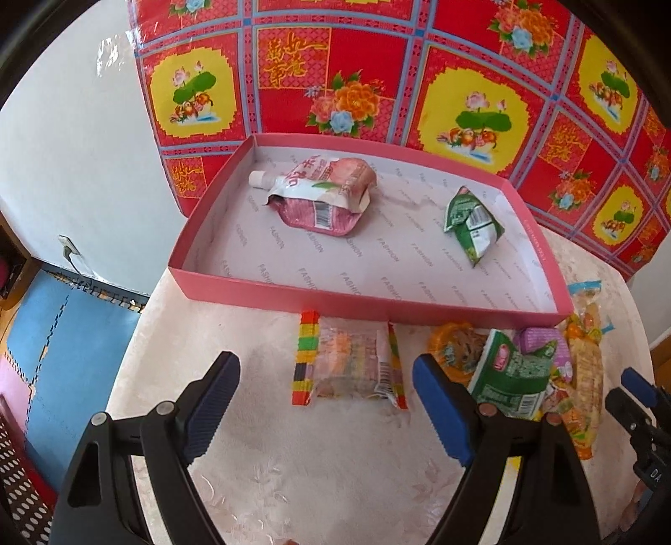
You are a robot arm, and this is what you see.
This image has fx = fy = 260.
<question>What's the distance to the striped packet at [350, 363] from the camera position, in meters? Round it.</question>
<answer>~0.11 meters.</answer>
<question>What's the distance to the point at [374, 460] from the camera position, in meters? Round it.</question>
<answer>~0.10 meters.</answer>
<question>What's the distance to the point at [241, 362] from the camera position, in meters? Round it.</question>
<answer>~0.13 meters.</answer>
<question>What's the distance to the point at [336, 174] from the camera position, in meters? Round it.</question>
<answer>~0.18 meters.</answer>
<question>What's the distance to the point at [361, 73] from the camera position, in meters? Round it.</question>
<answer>~0.17 meters.</answer>
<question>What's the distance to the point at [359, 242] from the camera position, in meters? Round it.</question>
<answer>~0.18 meters.</answer>
